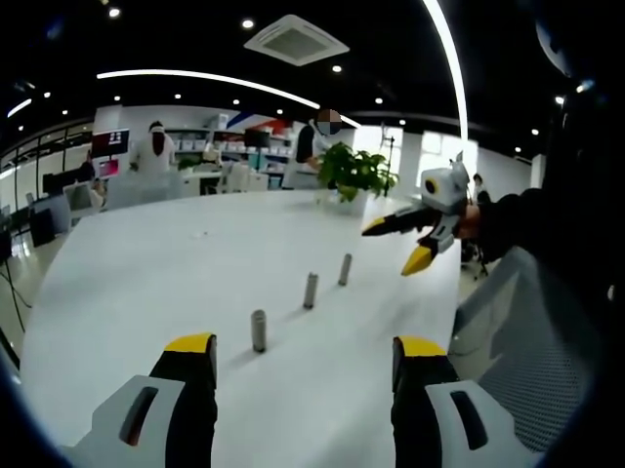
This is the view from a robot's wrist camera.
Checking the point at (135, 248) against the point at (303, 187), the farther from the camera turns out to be the point at (303, 187).
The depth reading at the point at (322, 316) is 27.9 cm.
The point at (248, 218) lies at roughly 69.9 cm from the camera.
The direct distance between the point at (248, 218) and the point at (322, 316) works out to 51.4 cm.
